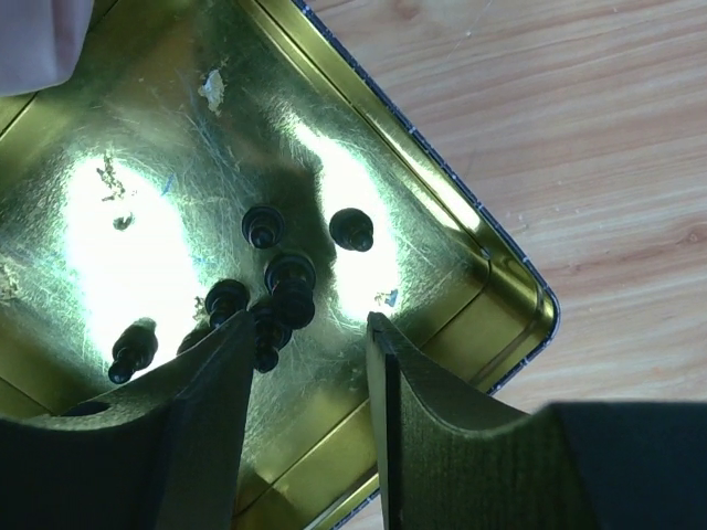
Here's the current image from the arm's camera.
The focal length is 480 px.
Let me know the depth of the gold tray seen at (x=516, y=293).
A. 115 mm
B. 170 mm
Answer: B
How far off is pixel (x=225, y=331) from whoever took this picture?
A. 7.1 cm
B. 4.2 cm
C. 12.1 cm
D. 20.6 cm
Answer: C
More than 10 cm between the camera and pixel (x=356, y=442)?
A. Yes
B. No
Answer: A
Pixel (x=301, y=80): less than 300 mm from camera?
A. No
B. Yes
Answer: B
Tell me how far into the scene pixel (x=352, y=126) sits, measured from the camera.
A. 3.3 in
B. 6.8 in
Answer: B
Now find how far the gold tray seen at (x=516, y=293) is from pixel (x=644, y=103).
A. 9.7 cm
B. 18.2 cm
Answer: A
